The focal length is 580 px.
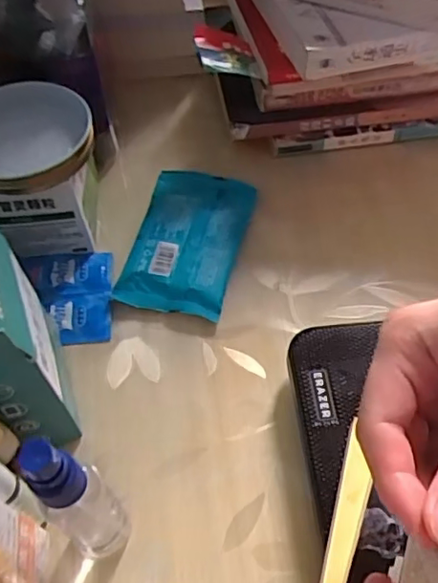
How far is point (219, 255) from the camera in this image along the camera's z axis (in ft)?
1.427

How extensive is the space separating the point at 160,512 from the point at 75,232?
211 millimetres

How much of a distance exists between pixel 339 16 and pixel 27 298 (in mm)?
309

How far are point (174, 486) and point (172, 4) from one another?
41.1 centimetres

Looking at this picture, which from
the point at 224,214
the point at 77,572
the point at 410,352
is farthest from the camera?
the point at 224,214

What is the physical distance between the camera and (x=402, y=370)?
215 mm

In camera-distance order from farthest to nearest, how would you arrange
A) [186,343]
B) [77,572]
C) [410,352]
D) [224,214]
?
[224,214]
[186,343]
[77,572]
[410,352]

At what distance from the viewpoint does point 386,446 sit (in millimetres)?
204

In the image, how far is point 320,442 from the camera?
1.098 ft

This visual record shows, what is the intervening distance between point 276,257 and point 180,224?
0.254ft

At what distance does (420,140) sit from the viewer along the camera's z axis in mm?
515

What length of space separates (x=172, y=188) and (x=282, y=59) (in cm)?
12.7

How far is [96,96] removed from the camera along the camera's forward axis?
46.3 centimetres

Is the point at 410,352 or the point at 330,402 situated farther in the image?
the point at 330,402

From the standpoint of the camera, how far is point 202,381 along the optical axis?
1.279 ft

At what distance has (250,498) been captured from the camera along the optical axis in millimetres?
343

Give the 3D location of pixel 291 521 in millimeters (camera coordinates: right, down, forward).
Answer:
(43, 137, 334)

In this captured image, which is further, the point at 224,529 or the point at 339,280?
the point at 339,280

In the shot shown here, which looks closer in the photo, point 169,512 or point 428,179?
point 169,512

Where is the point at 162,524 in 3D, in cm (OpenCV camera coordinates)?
(-3.4, 13.9, 33.8)

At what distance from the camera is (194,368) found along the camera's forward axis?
1.300 ft

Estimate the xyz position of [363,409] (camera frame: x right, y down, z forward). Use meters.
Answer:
(0.055, 0.045, 0.217)

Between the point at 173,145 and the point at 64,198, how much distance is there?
141 mm
